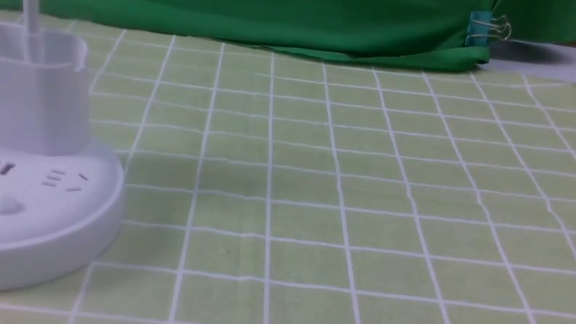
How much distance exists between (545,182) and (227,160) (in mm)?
230

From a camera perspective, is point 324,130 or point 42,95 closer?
point 42,95

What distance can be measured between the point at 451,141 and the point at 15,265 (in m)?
0.341

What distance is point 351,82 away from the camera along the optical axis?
58.7cm

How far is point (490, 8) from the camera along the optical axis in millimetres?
633

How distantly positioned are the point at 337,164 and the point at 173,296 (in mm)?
179

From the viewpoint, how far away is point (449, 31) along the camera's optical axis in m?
0.639

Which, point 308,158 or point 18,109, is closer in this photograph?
point 18,109

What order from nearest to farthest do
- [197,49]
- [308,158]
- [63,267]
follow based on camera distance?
[63,267], [308,158], [197,49]

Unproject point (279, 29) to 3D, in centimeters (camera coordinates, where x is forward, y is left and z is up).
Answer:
(62.7, 0.8, 12.3)

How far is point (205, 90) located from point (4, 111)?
203mm

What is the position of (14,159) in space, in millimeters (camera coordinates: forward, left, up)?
(355, 150, 2)

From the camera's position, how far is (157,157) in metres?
0.439

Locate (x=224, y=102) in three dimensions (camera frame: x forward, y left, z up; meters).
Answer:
(0.520, 0.050, 0.047)

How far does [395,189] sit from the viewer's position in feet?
1.485

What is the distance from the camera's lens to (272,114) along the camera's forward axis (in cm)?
51.3

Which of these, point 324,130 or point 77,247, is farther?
point 324,130

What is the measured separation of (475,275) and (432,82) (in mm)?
266

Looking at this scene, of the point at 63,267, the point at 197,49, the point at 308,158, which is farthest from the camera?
the point at 197,49

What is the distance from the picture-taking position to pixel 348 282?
1.193 ft

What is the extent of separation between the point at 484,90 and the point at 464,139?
105 mm

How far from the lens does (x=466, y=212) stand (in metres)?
0.442

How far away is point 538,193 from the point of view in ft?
1.567
